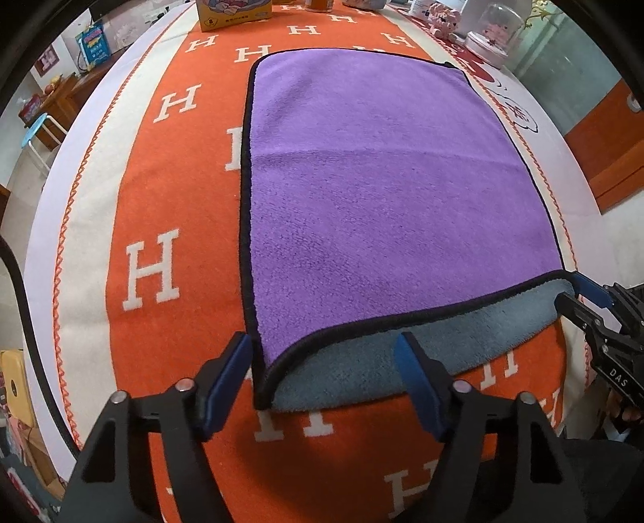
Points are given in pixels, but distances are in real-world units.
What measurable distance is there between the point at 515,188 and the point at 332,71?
21.4 centimetres

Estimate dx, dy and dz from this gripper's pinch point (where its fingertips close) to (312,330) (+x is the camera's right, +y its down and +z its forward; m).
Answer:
(-0.004, -0.004, -0.001)

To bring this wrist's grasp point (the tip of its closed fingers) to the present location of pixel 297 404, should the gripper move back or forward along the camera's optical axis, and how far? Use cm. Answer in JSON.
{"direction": "back", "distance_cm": 2.1}

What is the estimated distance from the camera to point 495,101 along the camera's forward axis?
0.228 metres

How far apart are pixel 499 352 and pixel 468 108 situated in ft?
0.839

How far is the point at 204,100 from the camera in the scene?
17.3 cm

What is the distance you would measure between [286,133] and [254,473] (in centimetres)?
22.9

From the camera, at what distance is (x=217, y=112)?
16.9 centimetres

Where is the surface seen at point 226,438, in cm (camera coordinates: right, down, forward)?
(-5.5, 9.6, 11.3)

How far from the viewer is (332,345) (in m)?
0.113

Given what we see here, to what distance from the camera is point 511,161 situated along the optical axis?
185mm

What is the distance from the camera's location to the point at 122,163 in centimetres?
15.0

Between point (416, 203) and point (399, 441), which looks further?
point (416, 203)

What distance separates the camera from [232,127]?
0.165 metres

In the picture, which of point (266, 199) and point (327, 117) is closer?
point (266, 199)

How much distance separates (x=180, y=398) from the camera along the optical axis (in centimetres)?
6.4

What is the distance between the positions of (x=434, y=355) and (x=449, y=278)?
0.051m

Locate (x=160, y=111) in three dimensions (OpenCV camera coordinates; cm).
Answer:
(-15.9, -16.0, 16.7)

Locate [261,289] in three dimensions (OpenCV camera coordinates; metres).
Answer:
(-0.032, 0.009, 0.132)

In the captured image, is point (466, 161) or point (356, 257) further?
point (466, 161)

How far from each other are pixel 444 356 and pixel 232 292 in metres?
0.126

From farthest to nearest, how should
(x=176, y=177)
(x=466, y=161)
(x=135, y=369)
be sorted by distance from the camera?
1. (x=466, y=161)
2. (x=176, y=177)
3. (x=135, y=369)

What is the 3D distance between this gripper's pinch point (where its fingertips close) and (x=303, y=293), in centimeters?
2.6

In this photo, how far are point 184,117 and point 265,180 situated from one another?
0.392 ft

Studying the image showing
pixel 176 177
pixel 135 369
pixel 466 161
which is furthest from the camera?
pixel 466 161

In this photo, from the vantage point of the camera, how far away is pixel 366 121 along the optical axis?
17.0 cm

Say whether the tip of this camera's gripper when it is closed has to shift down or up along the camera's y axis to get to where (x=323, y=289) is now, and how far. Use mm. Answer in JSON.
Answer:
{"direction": "up", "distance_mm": 26}
